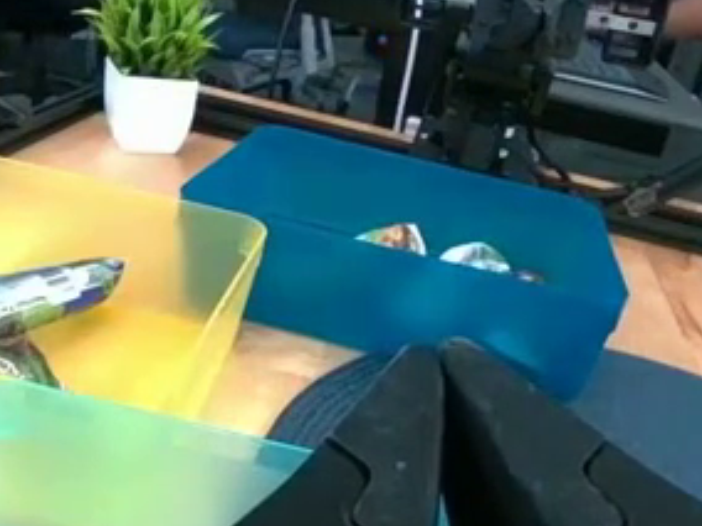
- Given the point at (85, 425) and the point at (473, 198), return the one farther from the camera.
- the point at (473, 198)
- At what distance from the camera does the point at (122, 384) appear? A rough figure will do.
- approximately 39 cm
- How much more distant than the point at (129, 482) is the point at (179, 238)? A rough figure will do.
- approximately 17 cm
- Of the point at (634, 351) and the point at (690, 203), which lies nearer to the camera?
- the point at (634, 351)
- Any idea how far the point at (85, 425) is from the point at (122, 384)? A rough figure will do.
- approximately 13 cm
